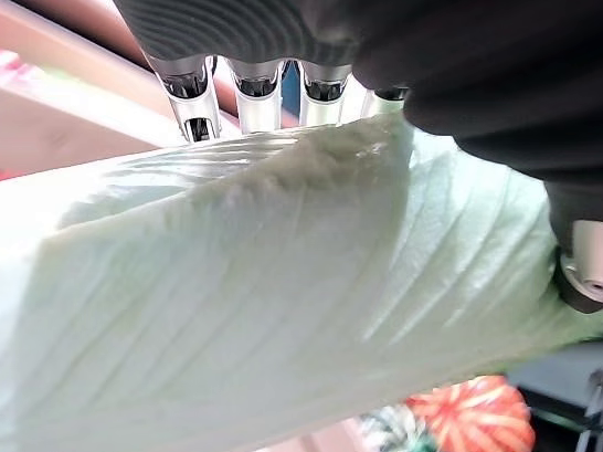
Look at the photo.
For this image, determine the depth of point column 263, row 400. 8.5 centimetres.
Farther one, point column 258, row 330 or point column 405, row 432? Point column 405, row 432.
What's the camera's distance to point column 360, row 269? 9.0 centimetres.
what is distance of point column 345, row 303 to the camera 8.9 centimetres.
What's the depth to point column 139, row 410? 7.7 centimetres.
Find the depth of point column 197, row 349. 8.1 centimetres.
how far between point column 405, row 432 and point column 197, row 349 59.3 centimetres.
